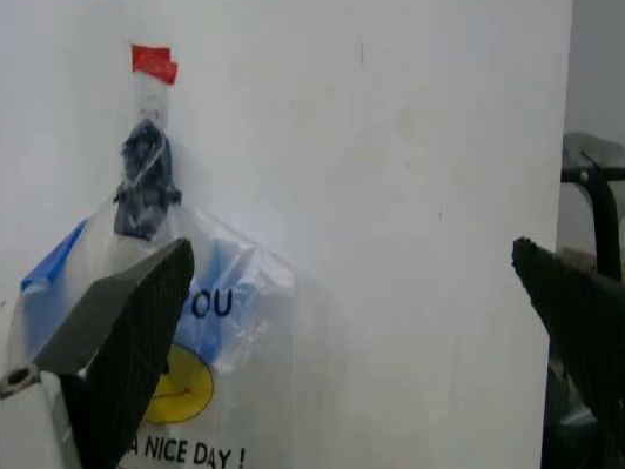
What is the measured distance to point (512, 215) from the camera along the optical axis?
469mm

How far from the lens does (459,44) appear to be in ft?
1.50

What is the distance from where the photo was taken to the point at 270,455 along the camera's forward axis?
46.1 cm

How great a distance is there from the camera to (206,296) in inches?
18.05

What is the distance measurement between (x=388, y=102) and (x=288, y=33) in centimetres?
13.7

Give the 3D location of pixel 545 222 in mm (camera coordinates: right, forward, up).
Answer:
(289, 468, 11)

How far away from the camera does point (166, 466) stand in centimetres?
46.9

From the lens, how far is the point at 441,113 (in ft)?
1.52

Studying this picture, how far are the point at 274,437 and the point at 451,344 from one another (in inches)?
9.41

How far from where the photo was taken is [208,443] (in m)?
0.46

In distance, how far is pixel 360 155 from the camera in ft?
1.55

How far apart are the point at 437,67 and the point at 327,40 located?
136 mm

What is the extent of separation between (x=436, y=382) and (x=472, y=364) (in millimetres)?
49

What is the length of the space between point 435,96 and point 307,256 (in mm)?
215

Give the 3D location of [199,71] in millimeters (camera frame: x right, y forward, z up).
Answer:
(-141, 474, 152)

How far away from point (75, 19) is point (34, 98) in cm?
9.4

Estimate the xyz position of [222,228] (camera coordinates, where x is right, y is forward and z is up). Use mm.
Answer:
(-112, 478, 5)

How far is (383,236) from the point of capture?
0.48m
